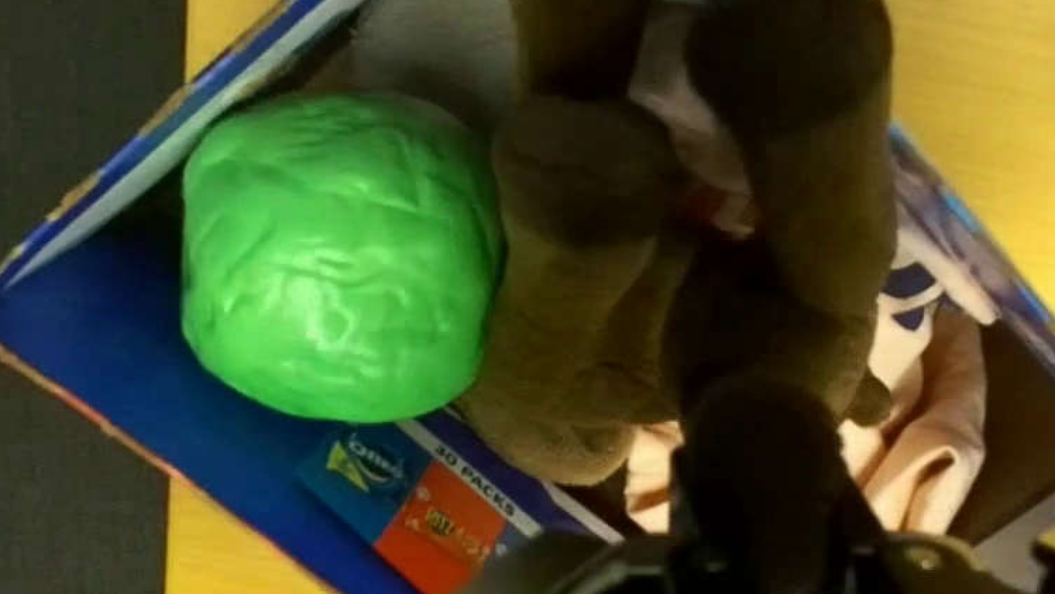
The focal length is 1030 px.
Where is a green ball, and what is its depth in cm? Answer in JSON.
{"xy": [343, 236], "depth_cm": 21.0}
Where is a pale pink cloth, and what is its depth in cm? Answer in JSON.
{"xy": [914, 457], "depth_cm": 31.7}
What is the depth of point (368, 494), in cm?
26.0
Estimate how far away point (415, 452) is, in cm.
28.3
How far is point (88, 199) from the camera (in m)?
0.199
